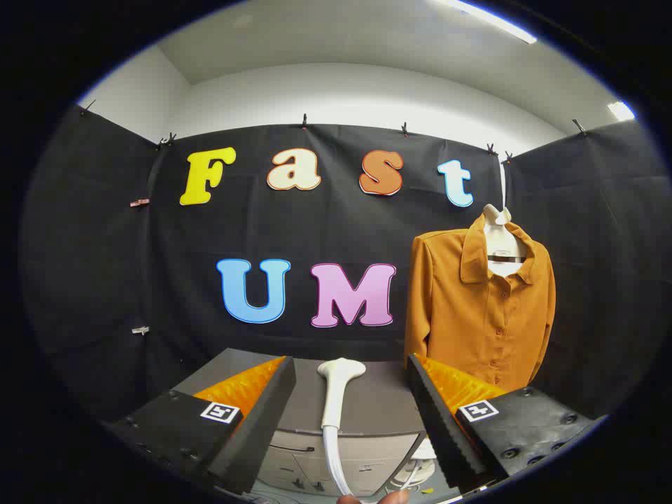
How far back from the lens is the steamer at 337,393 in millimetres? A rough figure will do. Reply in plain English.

Relative to the camera, the steamer at 337,393 sits at a depth of 380mm.

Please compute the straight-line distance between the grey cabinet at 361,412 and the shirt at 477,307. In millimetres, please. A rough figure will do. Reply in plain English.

The straight-line distance between the grey cabinet at 361,412 and the shirt at 477,307 is 328mm.

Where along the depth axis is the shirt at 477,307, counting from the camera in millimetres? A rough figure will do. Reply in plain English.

From where the picture was taken, the shirt at 477,307 is about 372mm away.

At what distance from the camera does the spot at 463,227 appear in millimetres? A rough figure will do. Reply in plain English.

Relative to the camera, the spot at 463,227 sits at a depth of 974mm.

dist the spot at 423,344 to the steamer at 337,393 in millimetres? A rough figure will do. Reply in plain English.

The straight-line distance between the spot at 423,344 and the steamer at 337,393 is 209mm.

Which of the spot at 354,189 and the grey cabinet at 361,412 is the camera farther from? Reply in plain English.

Of the spot at 354,189 and the grey cabinet at 361,412, the one with the larger depth is the spot at 354,189.

